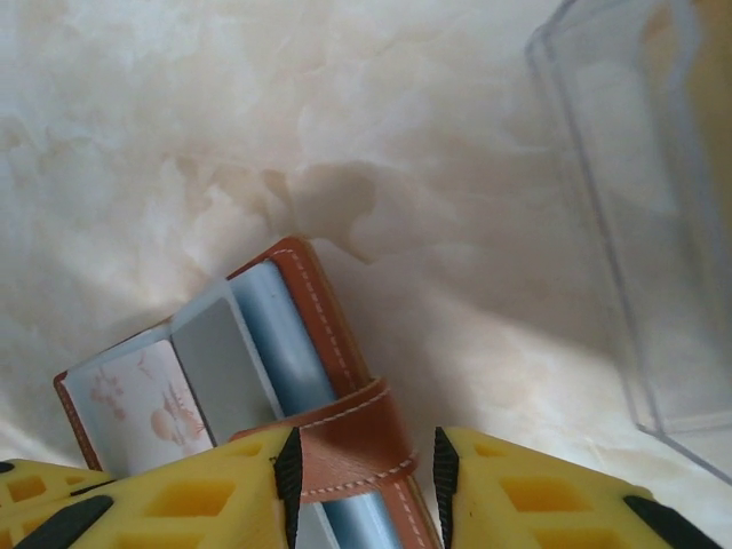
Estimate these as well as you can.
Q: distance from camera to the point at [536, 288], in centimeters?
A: 12.0
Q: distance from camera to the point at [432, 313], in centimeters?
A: 13.2
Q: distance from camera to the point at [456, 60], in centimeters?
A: 11.9
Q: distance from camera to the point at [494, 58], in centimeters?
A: 11.6
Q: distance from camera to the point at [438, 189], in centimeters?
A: 12.6
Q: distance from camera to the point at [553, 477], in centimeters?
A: 7.0
